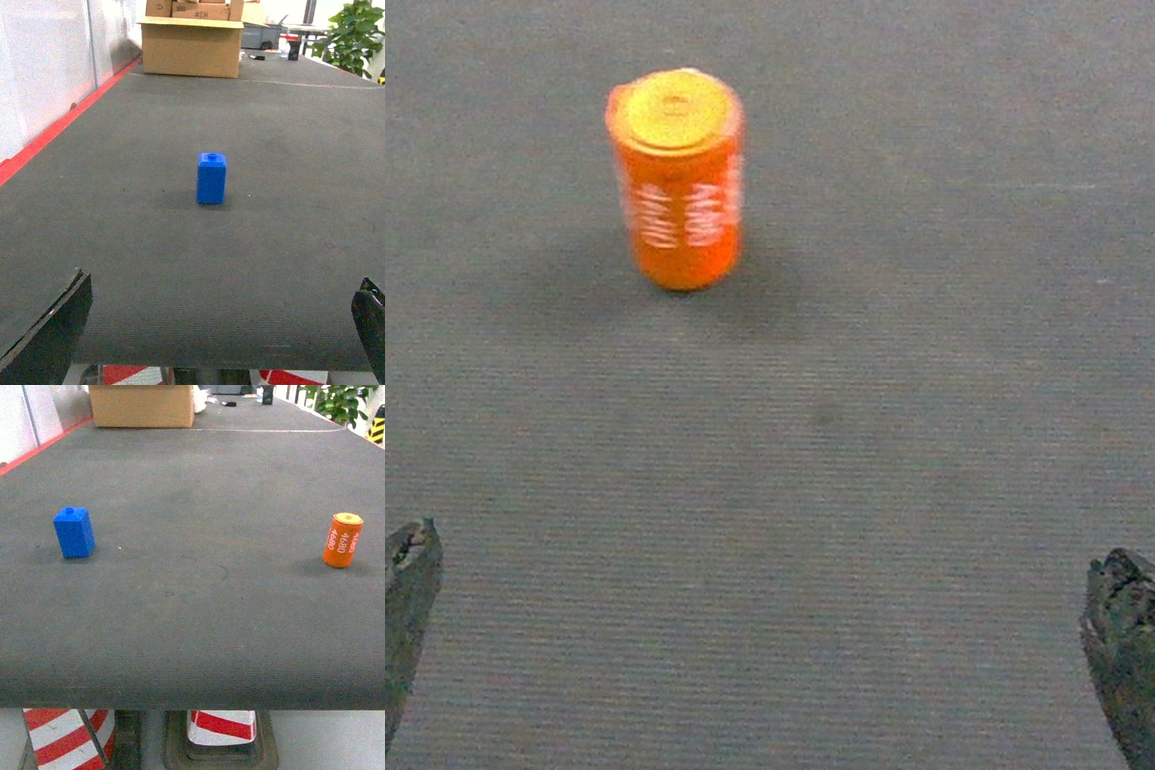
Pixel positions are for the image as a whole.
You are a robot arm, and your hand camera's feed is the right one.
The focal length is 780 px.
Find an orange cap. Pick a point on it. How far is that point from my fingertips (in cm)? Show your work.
Where the fingertips would meet: at (749, 526), depth ≈ 10.1 cm
Orange cap: at (675, 178), depth ≈ 25.5 cm
Forward = object depth - fingertip depth = 25.5 - 10.1 = 15.4 cm
Right of the fingertips ≈ -1.0 cm
Down from the fingertips ≈ -7.9 cm
Distance = sqrt(forward^2 + right^2 + down^2) = sqrt(15.4^2 + (-1.0)^2 + (-7.9)^2) = 17.3 cm
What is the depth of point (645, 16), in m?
0.396
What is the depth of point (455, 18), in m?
0.404
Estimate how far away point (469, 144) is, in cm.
35.8
